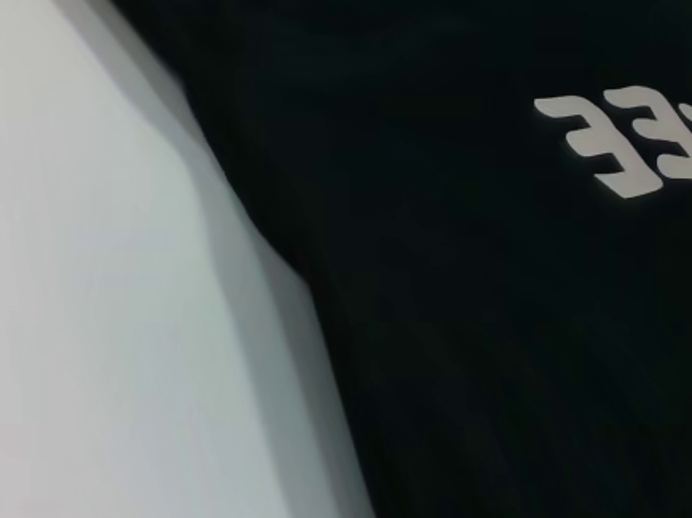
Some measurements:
What's the camera depth reading for the spot at x=514, y=182? -> Approx. 13.0 in
Of the spot at x=424, y=75 and the spot at x=298, y=243, which lies nearer to the camera? -> The spot at x=298, y=243
What's the depth of the spot at x=99, y=5 in this frame? -> Approx. 12.9 in
Please determine how far apart the spot at x=64, y=376 and the spot at x=514, y=182 are. -> Approx. 6.7 in
